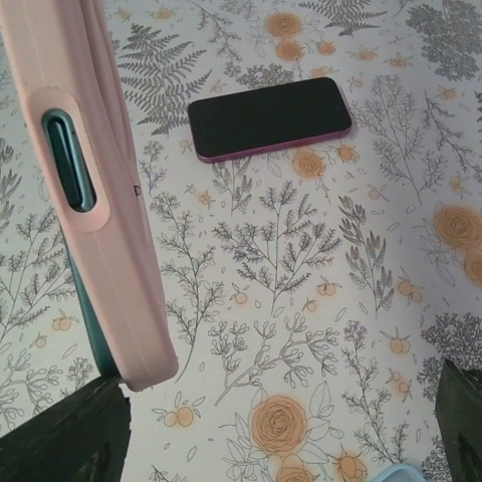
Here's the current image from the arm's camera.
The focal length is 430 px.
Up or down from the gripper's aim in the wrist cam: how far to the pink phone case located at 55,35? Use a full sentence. To bring the jaws onto the pink phone case located at 55,35 vertically in the wrist view, the gripper should travel 7.3 centimetres up.
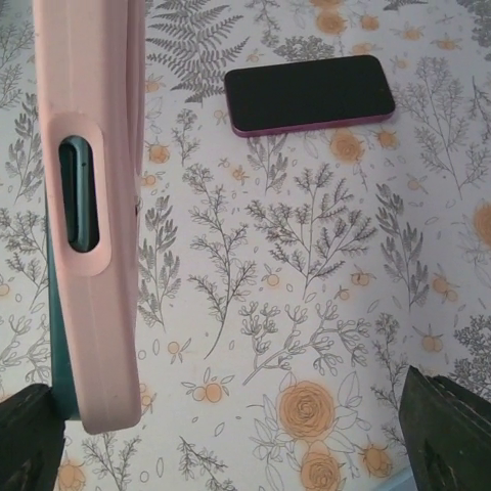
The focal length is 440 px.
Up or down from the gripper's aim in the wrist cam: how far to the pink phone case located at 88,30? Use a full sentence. To bring the jaws onto the pink phone case located at 88,30 vertically in the wrist view, the gripper should travel 7.3 centimetres up.
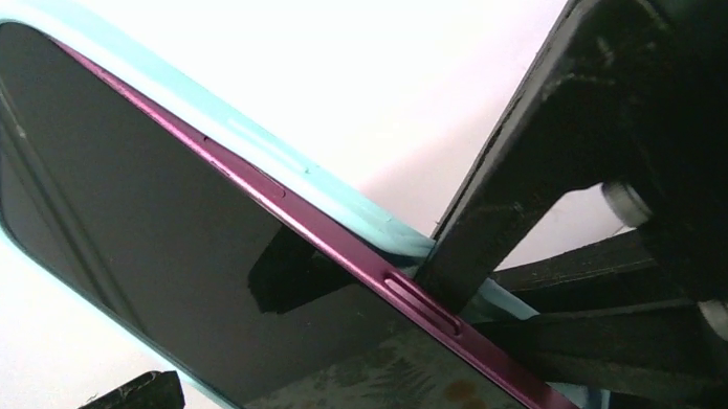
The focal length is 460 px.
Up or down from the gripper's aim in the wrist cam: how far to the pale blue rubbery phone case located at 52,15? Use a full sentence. To bring the jaws onto the pale blue rubbery phone case located at 52,15 vertically in the wrist view, the gripper should travel 7.2 centimetres up.
